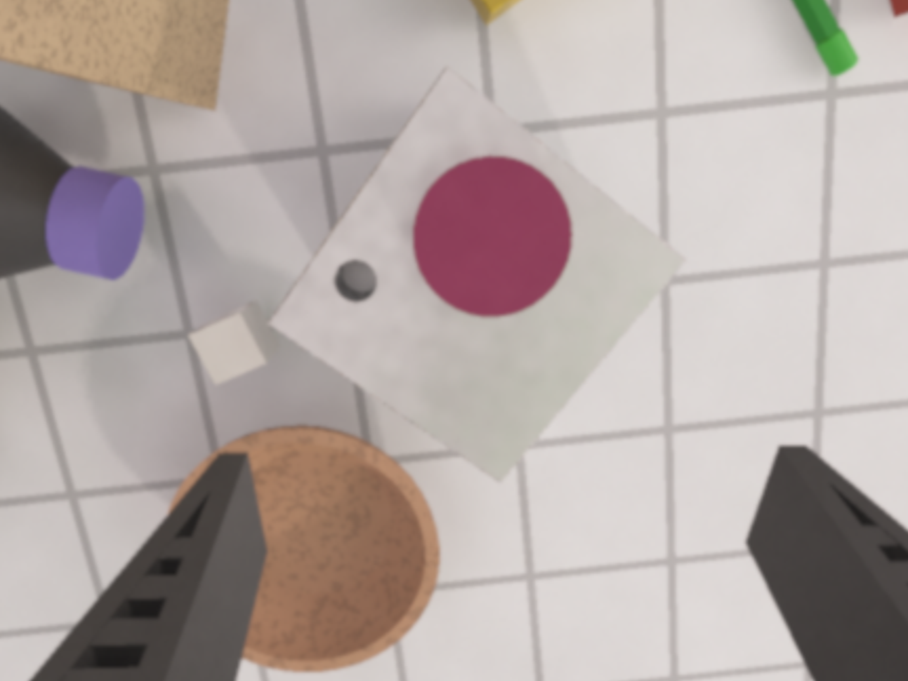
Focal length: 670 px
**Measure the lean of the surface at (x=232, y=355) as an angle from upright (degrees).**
90

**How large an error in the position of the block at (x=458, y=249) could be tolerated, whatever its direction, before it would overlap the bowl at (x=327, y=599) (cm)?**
3.1

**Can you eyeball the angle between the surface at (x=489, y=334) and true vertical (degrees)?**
90

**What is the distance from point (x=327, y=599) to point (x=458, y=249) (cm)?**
16.3

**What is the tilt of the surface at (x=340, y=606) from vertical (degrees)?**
41

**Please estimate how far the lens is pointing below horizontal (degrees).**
75

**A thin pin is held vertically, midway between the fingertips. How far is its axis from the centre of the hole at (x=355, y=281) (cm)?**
3.1

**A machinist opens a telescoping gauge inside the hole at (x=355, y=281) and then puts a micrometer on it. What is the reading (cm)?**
0.9

